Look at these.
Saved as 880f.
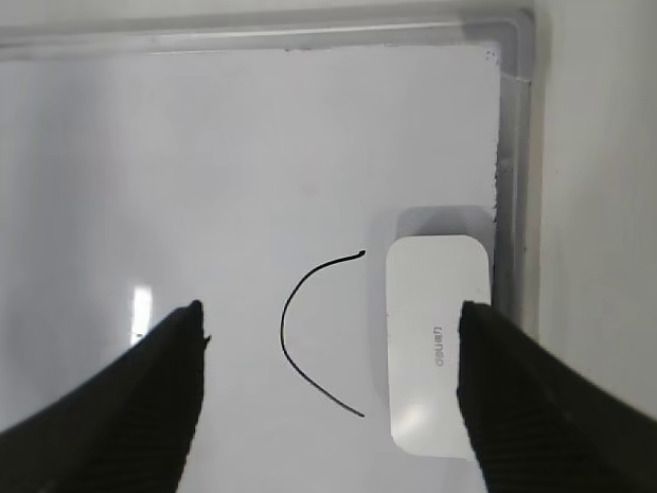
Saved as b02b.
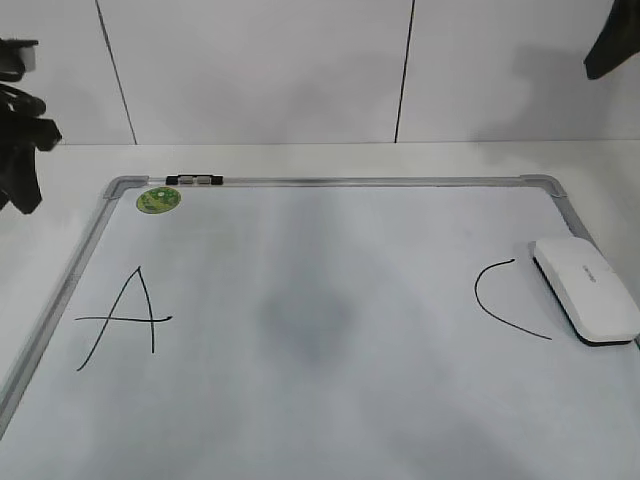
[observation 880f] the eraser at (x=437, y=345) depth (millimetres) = 314
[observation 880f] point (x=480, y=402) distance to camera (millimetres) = 108
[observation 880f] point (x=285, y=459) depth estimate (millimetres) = 362
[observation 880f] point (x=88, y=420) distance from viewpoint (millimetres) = 75
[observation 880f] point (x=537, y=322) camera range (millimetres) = 329
